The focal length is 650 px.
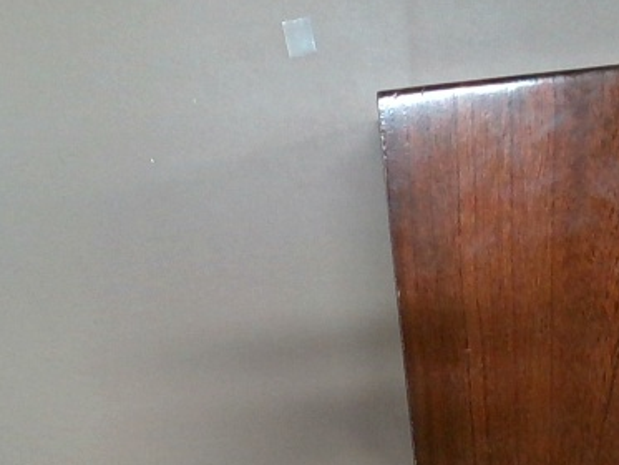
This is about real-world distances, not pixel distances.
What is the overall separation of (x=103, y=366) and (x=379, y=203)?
0.299 metres

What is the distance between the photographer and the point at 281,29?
56.8 cm

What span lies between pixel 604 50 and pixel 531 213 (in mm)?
267

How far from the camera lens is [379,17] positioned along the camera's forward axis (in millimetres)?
559

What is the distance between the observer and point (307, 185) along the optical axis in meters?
0.577

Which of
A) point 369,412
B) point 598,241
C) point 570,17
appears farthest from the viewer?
point 369,412

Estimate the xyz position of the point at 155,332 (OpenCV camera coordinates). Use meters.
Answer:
(-0.142, 0.094, 0.603)

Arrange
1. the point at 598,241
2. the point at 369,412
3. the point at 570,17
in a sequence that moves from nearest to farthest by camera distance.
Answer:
the point at 598,241
the point at 570,17
the point at 369,412

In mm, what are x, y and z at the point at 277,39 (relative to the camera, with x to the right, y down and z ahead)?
(-25, -163, 569)

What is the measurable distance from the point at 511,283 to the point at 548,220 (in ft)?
0.134

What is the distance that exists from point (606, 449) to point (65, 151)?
0.498 meters

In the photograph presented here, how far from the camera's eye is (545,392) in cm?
36.4

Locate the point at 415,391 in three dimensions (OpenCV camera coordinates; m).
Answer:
(0.063, 0.094, 0.371)

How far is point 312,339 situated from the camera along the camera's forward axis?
589 millimetres

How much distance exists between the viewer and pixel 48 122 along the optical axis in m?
0.595

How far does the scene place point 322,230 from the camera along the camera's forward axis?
0.579 metres

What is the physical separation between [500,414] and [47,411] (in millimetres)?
448

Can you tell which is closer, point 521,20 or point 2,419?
point 521,20

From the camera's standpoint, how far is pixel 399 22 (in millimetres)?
557

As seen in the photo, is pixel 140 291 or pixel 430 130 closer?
pixel 430 130

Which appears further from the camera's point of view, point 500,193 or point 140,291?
point 140,291

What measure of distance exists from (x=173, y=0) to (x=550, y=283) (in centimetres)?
40.0

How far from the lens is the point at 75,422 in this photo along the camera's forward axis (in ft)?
2.031
